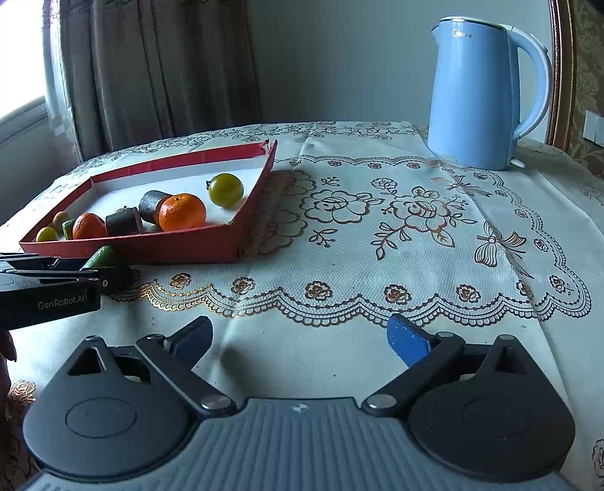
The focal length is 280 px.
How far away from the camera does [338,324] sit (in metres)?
0.16

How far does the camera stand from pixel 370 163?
35.4 cm

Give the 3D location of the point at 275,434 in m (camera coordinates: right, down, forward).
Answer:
(-0.005, 0.036, 0.048)

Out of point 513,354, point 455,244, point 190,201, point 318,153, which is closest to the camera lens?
point 513,354

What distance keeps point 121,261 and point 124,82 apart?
828mm

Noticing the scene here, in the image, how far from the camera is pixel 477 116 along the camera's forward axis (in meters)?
0.30

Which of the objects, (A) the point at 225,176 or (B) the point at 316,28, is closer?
(A) the point at 225,176

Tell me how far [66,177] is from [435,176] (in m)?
0.81

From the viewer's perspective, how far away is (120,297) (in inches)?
7.54

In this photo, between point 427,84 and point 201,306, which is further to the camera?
point 427,84

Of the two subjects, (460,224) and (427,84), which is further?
(427,84)

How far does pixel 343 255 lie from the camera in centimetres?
21.0

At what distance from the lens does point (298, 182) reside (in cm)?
31.6

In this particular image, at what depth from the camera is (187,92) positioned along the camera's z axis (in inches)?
34.41

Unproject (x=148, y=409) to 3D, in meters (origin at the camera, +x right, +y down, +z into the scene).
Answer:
(-0.034, 0.035, 0.049)

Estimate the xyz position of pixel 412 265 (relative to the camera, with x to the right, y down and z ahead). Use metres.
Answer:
(0.082, 0.010, 0.194)

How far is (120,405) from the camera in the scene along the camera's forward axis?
48 mm

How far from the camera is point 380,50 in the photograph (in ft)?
2.64

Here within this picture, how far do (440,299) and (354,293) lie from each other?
0.06 meters

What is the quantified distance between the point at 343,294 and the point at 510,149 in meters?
0.37

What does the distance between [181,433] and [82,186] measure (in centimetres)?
46.2

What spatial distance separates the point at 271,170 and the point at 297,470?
0.35 metres

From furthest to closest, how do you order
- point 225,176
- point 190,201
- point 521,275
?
point 225,176, point 190,201, point 521,275
